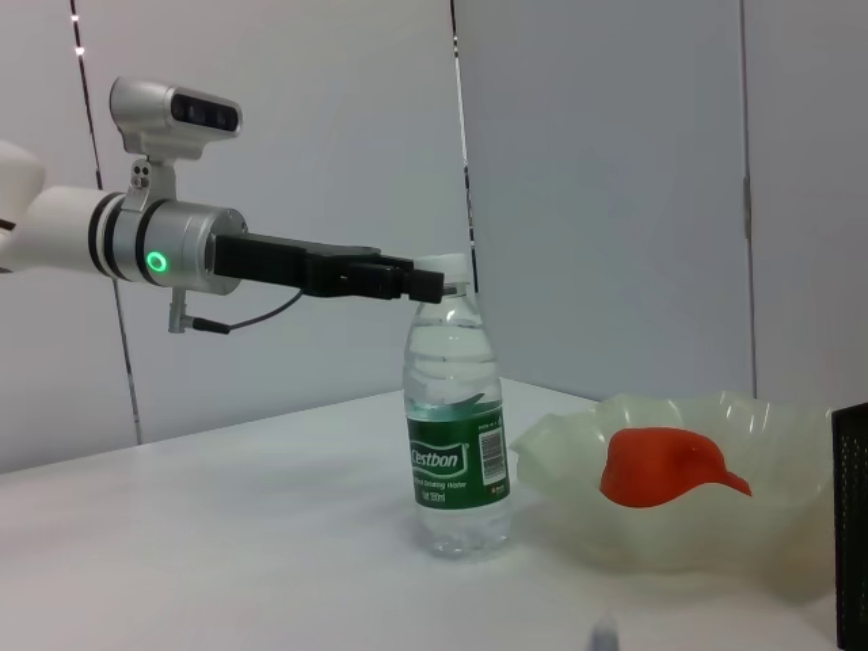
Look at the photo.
(1) To pick up the bottle, how wide is it across?
Solution: Around 58 mm
(2) How much length does the bottle have?
Solution: Around 174 mm
(3) What is the distance between the camera and the fruit plate?
Solution: Around 424 mm
